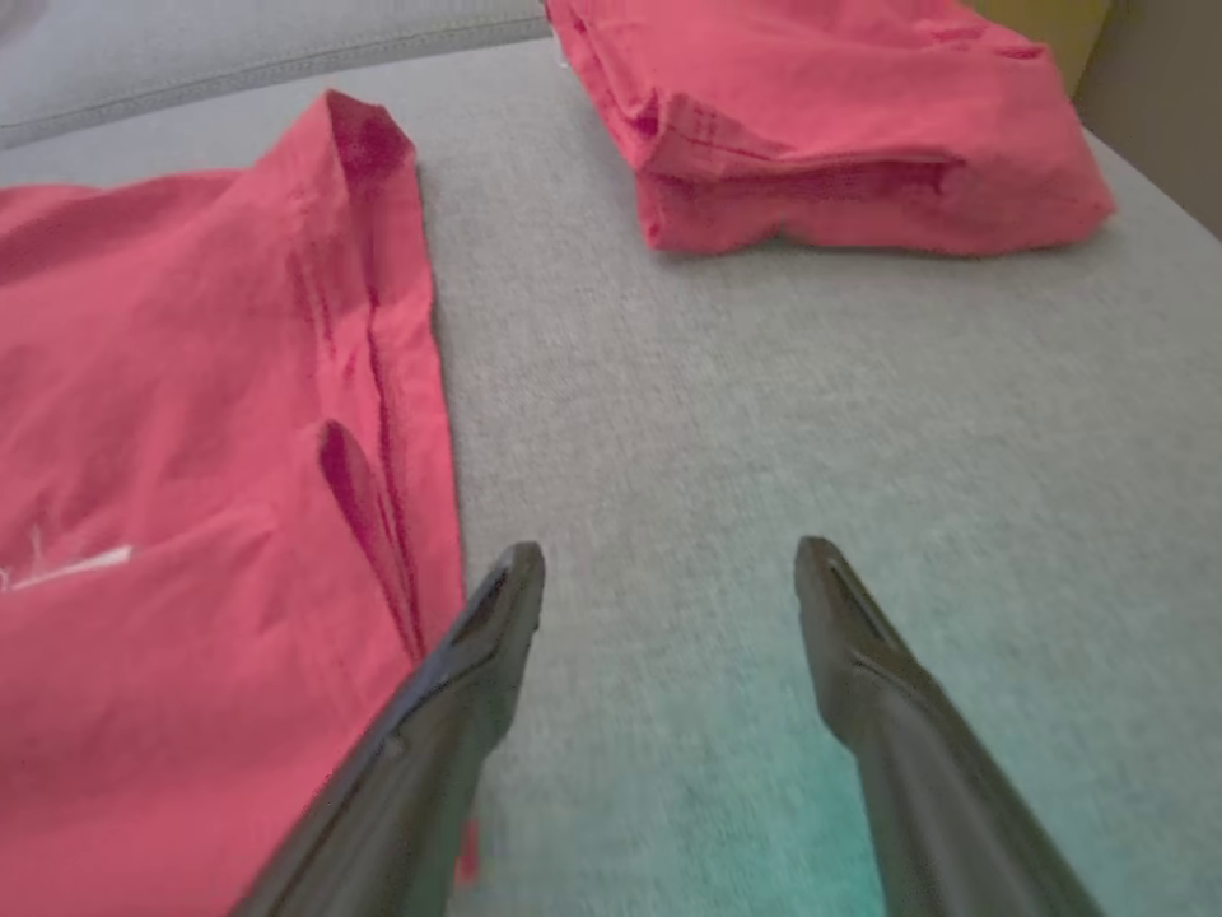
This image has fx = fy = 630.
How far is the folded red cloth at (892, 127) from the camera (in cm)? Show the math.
True size ~ 14.4 cm
Endpoints: (606, 127), (1080, 127)
Apparent size = 1080 - 606 = 474 px
Distance from the camera = focal length * true size / apparent size = 630 * 14.4 / 474 = 19.1 cm
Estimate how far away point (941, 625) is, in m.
0.132
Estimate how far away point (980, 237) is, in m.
0.186
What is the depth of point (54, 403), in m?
0.149
